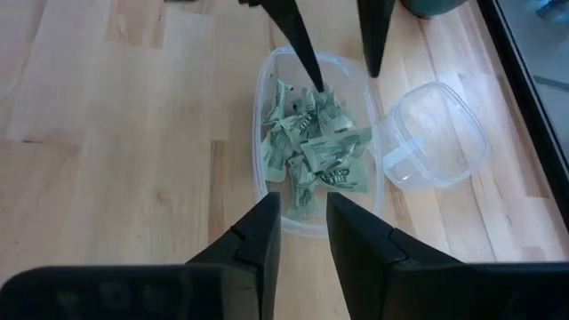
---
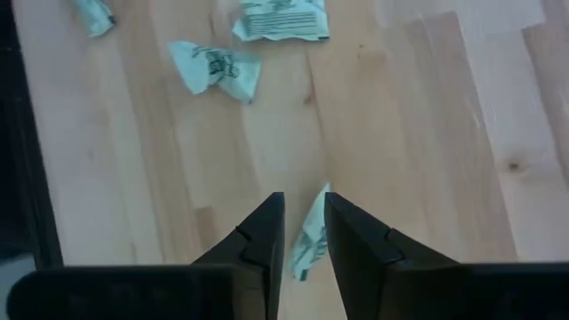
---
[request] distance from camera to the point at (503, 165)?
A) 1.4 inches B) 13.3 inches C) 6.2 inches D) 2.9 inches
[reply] C)
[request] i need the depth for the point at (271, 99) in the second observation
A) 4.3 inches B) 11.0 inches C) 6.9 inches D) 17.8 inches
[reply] C)
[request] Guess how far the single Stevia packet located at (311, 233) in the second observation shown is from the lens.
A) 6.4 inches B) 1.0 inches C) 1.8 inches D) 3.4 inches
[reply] A)
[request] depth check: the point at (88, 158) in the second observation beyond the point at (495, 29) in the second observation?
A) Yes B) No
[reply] A)
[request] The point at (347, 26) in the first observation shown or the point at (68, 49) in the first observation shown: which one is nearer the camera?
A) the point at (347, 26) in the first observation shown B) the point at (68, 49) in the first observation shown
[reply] B)
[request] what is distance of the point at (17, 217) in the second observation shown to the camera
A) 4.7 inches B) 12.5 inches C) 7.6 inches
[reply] C)
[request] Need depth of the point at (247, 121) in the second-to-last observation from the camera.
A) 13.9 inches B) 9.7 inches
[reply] B)
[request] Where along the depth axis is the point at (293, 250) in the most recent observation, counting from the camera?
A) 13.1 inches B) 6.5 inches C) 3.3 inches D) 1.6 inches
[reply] B)
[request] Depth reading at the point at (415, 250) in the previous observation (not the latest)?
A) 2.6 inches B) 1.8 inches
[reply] A)
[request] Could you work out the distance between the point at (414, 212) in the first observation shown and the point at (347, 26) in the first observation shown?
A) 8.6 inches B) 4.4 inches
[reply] A)
